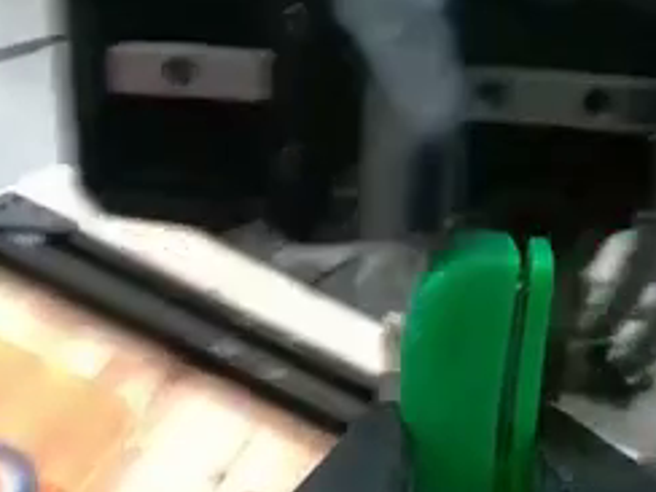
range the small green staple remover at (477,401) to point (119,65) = 111 mm.
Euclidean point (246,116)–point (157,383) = 433 mm.
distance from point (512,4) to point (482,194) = 38 mm.
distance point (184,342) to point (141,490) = 142 mm.
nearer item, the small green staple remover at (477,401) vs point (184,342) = The small green staple remover at (477,401).
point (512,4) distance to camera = 171 mm.
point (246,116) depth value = 183 mm.
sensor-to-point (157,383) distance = 588 mm.
